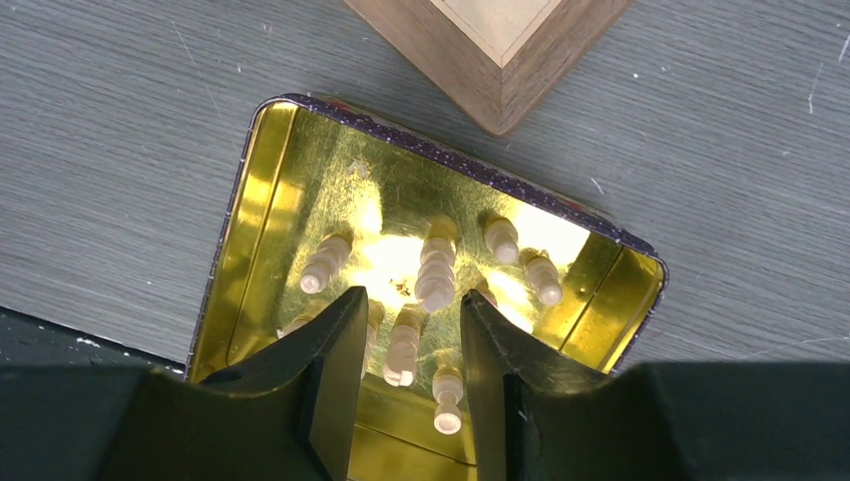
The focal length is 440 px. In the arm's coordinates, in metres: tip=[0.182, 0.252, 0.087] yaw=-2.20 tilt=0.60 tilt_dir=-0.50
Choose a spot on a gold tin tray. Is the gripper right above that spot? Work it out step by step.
Gold tin tray: at (346, 175)
Spot straight below the gripper: (422, 253)
Gap right in the image ≈ -0.039 m
Gap up in the image ≈ 0.033 m
Image right, in the arm's axes = (cos(yaw), sin(yaw)) = (cos(-2.20), sin(-2.20)) = (-0.589, -0.808)
Image up, in the arm's axes = (-sin(yaw), cos(yaw)) = (0.808, -0.589)
Move = gap right × image right + gap up × image up = -0.039 × (-0.589, -0.808) + 0.033 × (0.808, -0.589) = (0.050, 0.012) m
New position = tip + move = (0.182, 0.252) + (0.050, 0.012) = (0.232, 0.264) m
Length of the move = √(0.050² + 0.012²) = 0.051 m
Lined up (within 0.02 m)? 0.051 ≥ 0.02, so no
